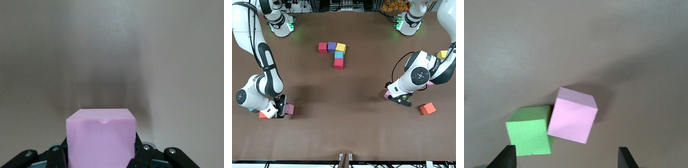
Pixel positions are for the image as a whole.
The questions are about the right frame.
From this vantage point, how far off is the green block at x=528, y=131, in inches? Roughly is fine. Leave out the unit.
10
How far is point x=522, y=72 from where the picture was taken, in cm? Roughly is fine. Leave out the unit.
30
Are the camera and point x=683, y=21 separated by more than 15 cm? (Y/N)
Y
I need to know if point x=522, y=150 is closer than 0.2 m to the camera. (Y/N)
N
